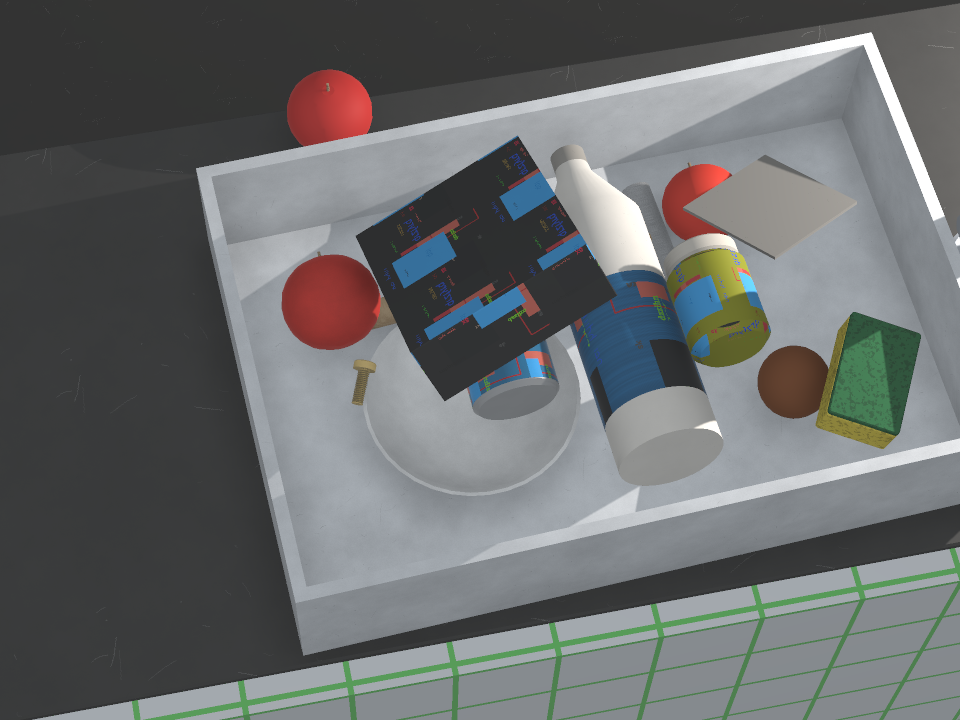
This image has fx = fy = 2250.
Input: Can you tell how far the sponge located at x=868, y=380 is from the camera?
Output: approx. 6.1 feet
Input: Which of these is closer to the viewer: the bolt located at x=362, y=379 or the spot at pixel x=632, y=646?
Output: the spot at pixel x=632, y=646
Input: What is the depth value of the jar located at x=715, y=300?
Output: approx. 6.0 feet
